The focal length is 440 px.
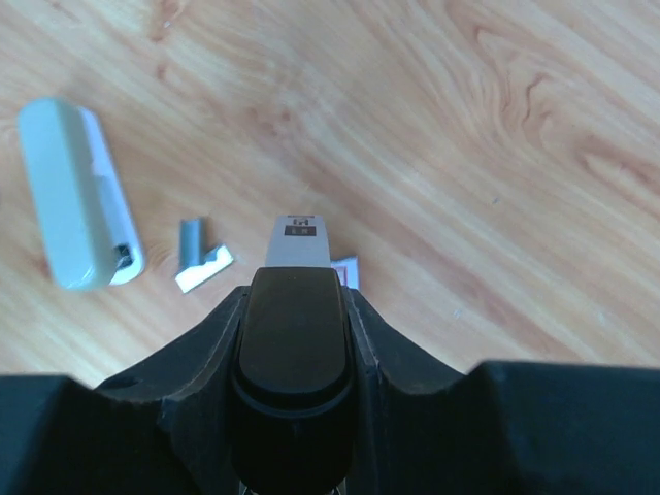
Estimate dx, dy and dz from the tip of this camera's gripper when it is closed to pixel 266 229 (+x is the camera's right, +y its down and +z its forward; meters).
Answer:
(-0.019, -0.028, 0.106)

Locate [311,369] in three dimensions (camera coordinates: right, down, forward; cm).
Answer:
(-0.4, 2.6, 9.4)

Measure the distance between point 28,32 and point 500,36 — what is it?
27.1cm

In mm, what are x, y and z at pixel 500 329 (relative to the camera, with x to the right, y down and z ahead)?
(94, 45, 253)

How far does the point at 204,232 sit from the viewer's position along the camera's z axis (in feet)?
0.841

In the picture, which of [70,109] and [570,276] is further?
[570,276]

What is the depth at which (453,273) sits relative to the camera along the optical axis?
251 mm

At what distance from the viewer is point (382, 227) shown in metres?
0.251

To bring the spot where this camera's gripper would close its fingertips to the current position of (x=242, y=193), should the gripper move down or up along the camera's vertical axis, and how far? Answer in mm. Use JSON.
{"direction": "up", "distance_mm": 48}

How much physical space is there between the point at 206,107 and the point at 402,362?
0.692ft

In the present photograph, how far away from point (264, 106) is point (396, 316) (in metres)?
0.140

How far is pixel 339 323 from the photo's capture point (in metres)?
0.111

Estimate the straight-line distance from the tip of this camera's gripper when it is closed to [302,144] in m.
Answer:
0.125

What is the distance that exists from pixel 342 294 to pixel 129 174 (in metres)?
0.187

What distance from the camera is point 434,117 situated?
24.3 centimetres

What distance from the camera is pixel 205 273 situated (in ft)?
0.850

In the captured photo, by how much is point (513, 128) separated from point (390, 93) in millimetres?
67

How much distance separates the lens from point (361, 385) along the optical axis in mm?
82

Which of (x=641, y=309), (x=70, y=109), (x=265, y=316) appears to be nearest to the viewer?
(x=265, y=316)

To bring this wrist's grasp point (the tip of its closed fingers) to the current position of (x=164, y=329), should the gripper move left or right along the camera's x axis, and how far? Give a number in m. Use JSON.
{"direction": "left", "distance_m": 0.084}

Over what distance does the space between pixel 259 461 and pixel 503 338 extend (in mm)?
195

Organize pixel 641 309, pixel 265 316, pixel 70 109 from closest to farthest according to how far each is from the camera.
pixel 265 316
pixel 70 109
pixel 641 309

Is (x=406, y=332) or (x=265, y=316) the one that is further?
(x=406, y=332)

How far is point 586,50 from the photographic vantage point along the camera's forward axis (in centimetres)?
23.5

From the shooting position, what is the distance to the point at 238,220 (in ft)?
0.836

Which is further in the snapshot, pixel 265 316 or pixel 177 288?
pixel 177 288

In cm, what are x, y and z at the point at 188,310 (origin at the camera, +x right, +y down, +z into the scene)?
(-8.6, 3.8, 26.3)
